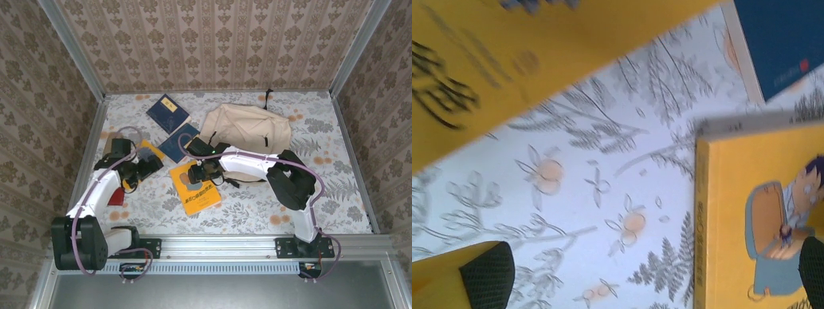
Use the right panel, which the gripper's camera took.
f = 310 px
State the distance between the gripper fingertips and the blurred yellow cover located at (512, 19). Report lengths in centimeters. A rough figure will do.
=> 10 cm
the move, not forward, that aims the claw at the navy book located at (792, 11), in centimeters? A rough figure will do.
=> 8 cm right, 6 cm up
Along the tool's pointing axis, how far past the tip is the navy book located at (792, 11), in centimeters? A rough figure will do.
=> 13 cm
